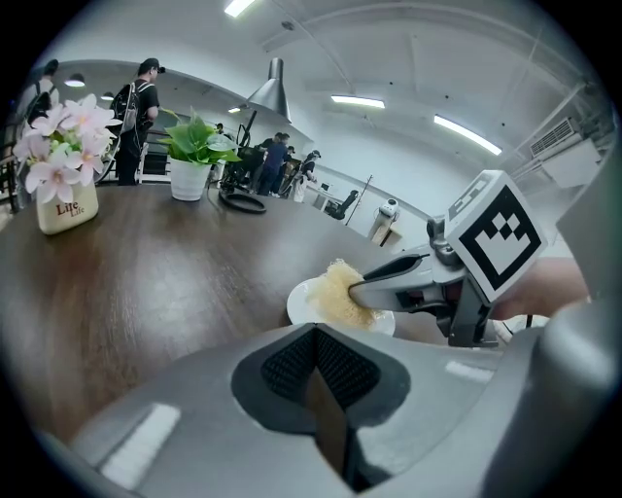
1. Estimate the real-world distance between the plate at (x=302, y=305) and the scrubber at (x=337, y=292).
about 0.044 m
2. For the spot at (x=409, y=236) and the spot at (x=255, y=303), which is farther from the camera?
the spot at (x=409, y=236)
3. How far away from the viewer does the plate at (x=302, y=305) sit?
about 0.158 m
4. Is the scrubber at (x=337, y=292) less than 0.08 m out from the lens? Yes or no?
no
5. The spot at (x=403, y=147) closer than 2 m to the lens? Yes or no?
no
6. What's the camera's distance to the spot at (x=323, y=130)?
about 3.813 m
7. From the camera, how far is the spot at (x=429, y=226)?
about 0.130 m
